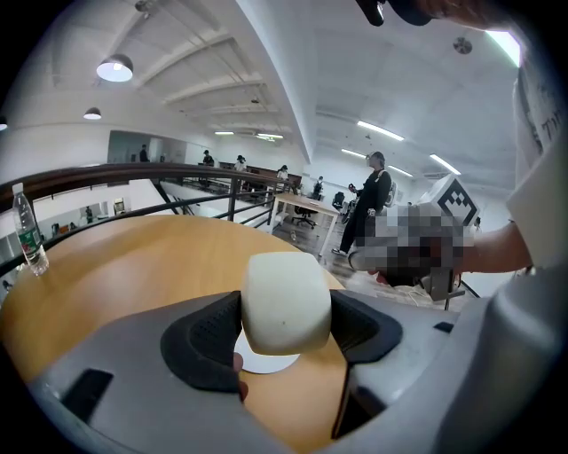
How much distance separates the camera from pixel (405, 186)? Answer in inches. about 210.0in
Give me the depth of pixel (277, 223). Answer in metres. about 2.958m
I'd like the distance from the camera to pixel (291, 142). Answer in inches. about 223.6in
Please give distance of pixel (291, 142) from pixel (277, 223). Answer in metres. about 4.772m
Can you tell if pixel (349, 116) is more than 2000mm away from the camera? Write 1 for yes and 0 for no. 1
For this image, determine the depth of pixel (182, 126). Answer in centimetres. about 449.0cm
